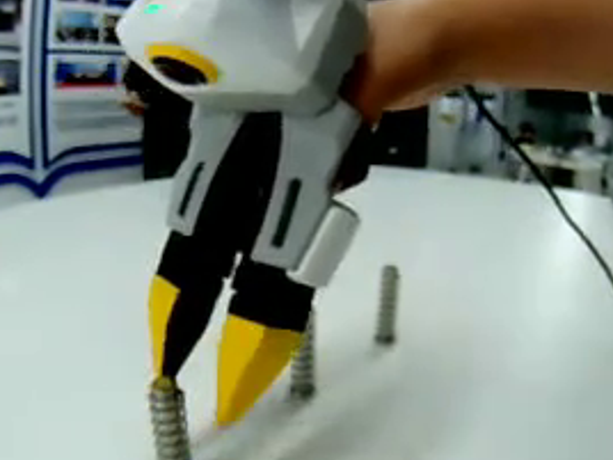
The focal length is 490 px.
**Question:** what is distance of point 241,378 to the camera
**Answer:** The depth is 18.0 cm.

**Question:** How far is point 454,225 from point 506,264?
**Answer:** Roughly 22.5 cm in a straight line.

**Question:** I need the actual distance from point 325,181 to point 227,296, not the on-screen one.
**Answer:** They're about 29.6 cm apart.

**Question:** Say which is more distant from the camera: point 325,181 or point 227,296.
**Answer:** Looks like point 227,296.

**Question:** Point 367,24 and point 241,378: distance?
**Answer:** My estimate is 15.0 cm.

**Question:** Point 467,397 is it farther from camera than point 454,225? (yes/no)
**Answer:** no

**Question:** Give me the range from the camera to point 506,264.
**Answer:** Looks like 58.6 cm.

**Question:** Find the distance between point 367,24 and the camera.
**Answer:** 18.3 cm.

